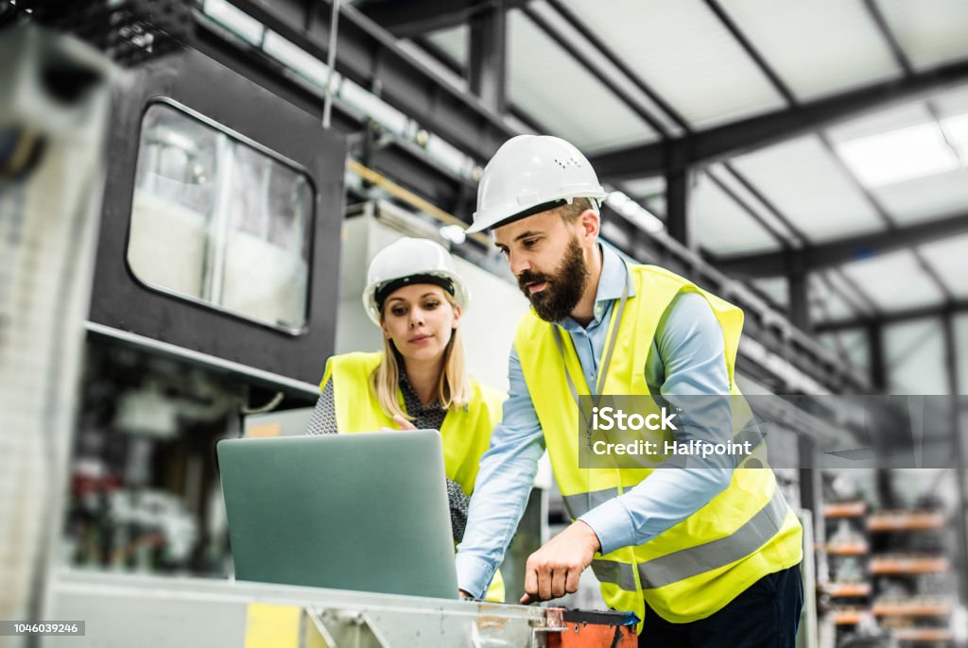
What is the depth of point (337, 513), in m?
1.209
